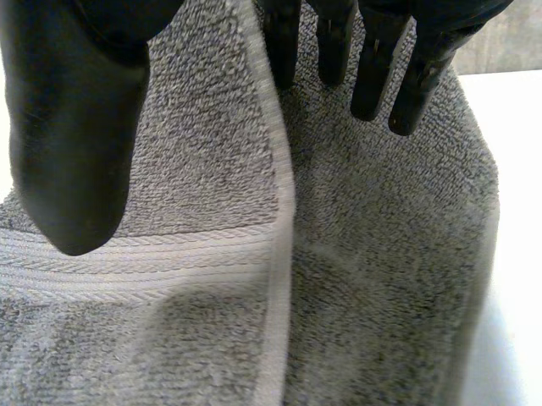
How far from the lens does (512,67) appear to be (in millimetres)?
553

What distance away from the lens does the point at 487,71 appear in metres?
0.57

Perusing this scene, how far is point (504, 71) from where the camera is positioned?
0.56 metres

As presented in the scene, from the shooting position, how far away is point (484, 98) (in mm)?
440
